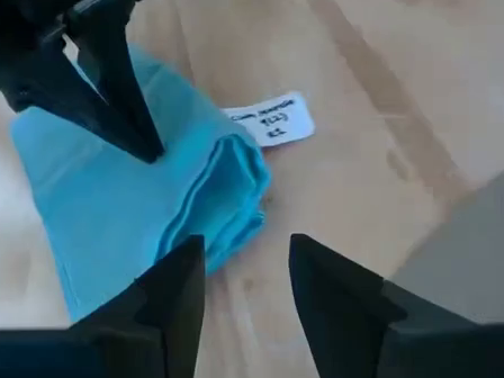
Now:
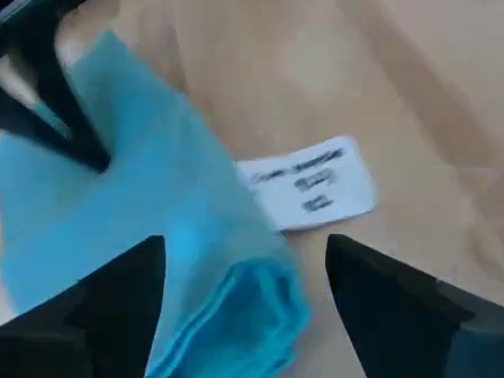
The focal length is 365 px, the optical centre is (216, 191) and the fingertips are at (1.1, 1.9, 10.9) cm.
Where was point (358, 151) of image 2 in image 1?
[304, 100]
